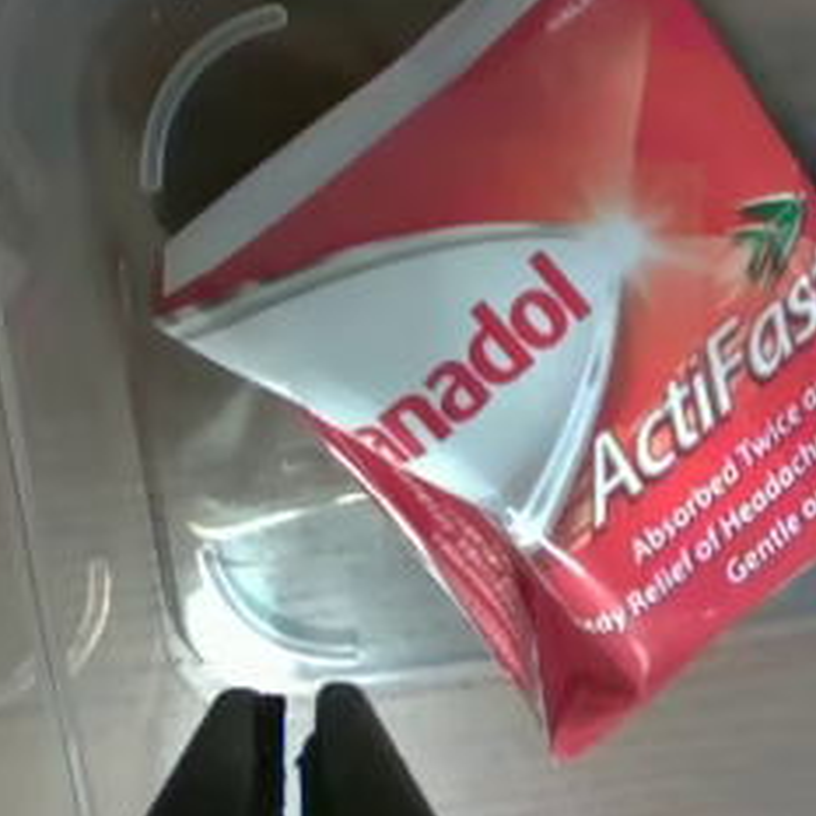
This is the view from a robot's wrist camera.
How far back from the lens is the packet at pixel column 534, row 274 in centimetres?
12.3
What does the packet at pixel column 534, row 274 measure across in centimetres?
7.4
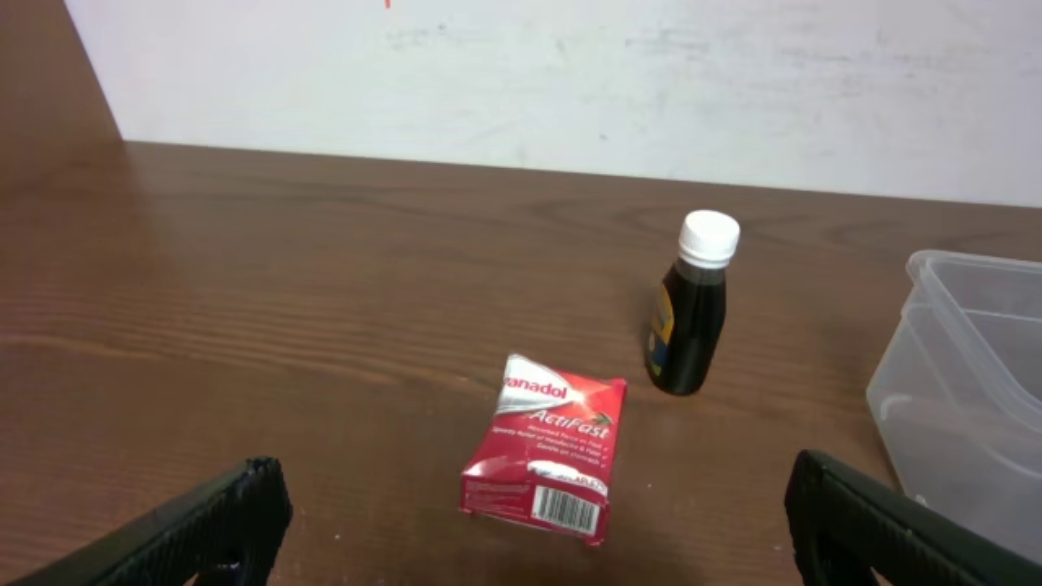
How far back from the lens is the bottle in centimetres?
29.6
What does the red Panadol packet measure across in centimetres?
6.0
